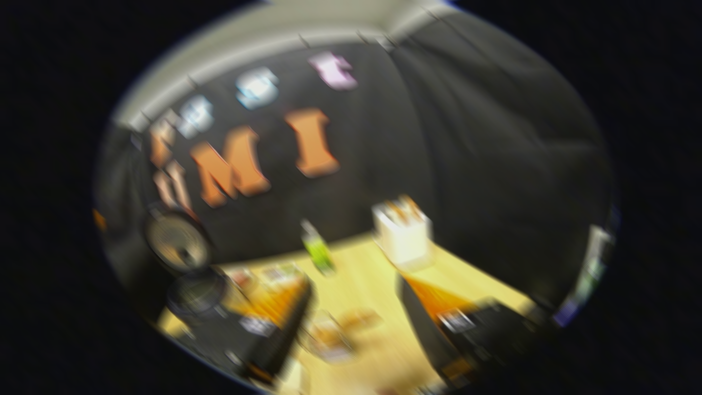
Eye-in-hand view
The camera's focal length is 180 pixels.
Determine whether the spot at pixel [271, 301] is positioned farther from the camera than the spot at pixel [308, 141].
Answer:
no
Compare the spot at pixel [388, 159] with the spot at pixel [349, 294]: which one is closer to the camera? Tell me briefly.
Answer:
The spot at pixel [349, 294], by the look of it.
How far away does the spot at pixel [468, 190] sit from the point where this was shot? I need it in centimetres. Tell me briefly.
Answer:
The spot at pixel [468, 190] sits about 64.6 centimetres away.
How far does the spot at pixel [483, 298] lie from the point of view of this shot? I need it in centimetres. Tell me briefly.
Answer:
It's roughly 24.6 centimetres from the lens.
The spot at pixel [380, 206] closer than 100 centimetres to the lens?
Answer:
yes
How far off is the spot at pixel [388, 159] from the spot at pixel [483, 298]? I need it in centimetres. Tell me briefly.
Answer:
About 73.5 centimetres apart.
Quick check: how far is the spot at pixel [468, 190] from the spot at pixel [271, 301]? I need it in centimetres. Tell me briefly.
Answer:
Straight line: 80.2 centimetres.
